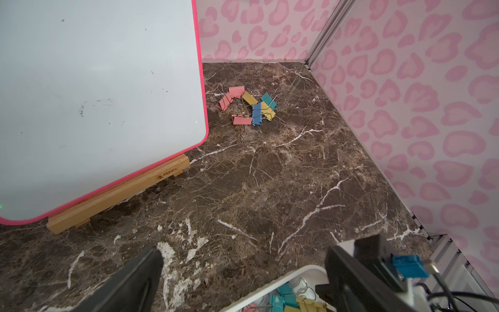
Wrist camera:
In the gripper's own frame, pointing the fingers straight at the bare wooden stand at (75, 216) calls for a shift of 21.8cm to the left and 8.0cm down.
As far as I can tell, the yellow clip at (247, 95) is 49.0cm from the camera.
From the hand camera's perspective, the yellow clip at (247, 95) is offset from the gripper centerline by 0.6cm up.
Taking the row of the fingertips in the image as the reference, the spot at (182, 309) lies below it.
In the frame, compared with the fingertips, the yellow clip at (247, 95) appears higher.
